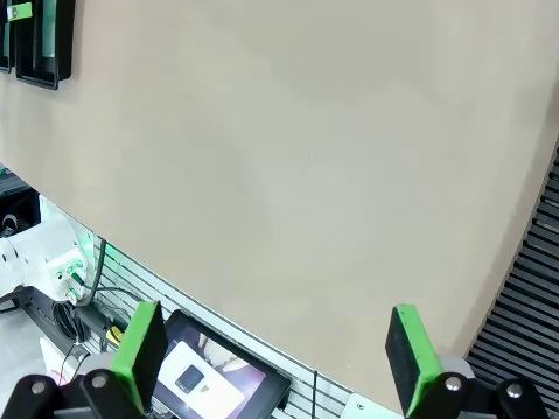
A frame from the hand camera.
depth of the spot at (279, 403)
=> About 0.646m.
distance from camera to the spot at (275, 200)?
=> About 0.362m.
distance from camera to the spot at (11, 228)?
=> About 2.264m.
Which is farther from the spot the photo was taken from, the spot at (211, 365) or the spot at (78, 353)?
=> The spot at (78, 353).
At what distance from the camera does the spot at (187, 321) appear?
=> About 0.695m.
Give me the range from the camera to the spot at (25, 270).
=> About 0.737m.
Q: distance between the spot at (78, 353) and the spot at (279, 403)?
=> About 0.661m.
